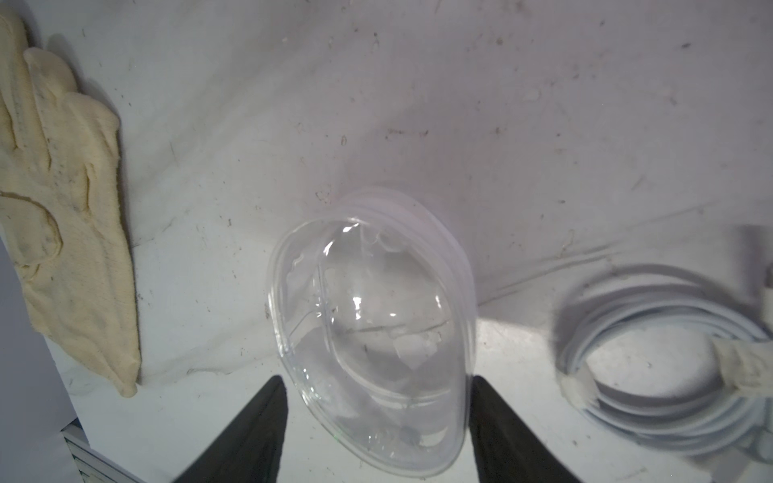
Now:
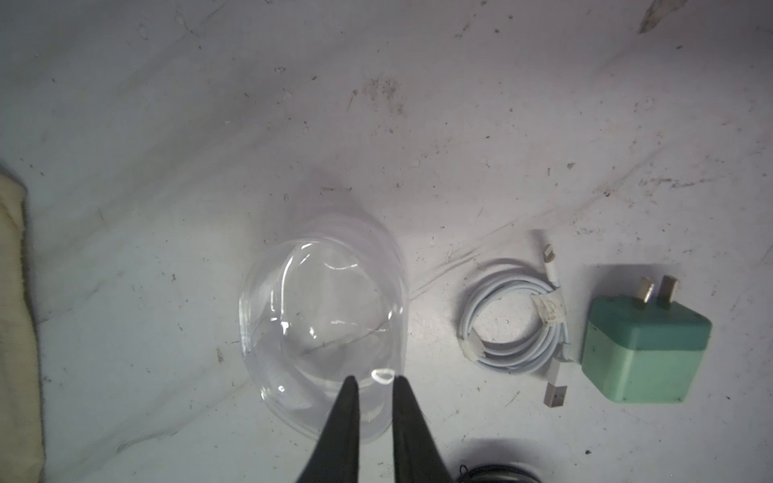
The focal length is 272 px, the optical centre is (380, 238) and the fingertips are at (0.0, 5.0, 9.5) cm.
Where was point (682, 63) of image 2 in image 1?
out of view
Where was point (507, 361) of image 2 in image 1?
[637, 424]
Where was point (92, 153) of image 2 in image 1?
[165, 80]
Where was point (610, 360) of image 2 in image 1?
out of view
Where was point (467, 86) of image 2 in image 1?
out of view
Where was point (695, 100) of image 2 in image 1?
out of view
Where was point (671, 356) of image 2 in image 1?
out of view
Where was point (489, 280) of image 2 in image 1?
[631, 296]
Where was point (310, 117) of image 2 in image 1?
[382, 26]
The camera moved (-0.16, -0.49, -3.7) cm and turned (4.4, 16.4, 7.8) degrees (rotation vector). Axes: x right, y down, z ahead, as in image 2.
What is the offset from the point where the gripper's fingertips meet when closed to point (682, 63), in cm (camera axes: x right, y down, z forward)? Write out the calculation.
In image 1: out of view, so can't triangulate
Depth: about 12.5 cm
Right of the camera: about 13.9 cm
Down from the camera: about -7.5 cm
From the fingertips = (right, down, depth) - fingertips = (13.9, -7.5, 12.5) - (0.0, 5.0, 9.5) = (13.9, -12.5, 3.0) cm
Between the fingers? no
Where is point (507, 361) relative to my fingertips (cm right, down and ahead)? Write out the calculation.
In image 1: (637, 424)
Lens distortion: small
Without the rotation = (637, 424) rotated by (-4.4, -16.4, -7.8) degrees = (545, 388)
Parallax in x = 545 - 507 = 38 px
Pixels from centre = 545 - 380 = 165 px
Depth = (focal length * move right - pixels from centre * move ahead) / parallax = (272 * (-0.16) - 165 * (-3.7)) / 38 = (-43.52 - (-610.5)) / 38 = 566.98 / 38 = 14.9 cm
Right of the camera: about 7.0 cm
Down from the camera: about 6.3 cm
From the fingertips = (right, down, depth) - fingertips = (7.0, 6.3, 14.9) - (0.0, 5.0, 9.5) = (7.0, 1.3, 5.4) cm
Between the fingers? no
